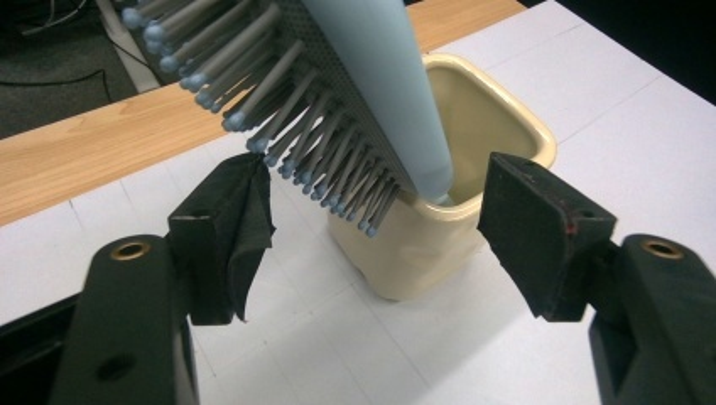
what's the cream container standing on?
a white surface with thin lines
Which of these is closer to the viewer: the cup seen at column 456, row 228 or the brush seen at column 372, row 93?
I'd say the brush.
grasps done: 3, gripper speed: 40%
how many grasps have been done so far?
3 grasps
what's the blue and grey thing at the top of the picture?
a hairbrush
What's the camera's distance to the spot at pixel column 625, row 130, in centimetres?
I'd estimate 32.5 cm.
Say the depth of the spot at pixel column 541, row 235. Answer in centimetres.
8.5 cm.
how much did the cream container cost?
can't tell from the photo
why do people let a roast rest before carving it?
resting lets the juices settle back into the meat so it stays moist when cut.
